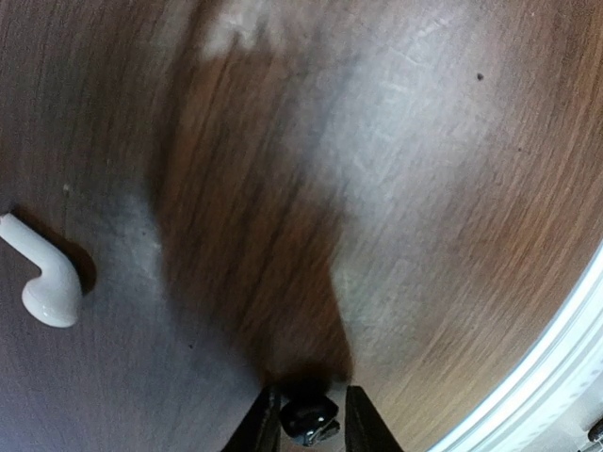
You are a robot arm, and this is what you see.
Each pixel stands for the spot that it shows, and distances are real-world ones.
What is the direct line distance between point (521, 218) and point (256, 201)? 7.2 cm
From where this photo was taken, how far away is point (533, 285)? 9.0 cm
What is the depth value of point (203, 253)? 6.7 cm
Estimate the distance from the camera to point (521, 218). 7.6 cm
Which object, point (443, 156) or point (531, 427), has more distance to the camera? point (531, 427)
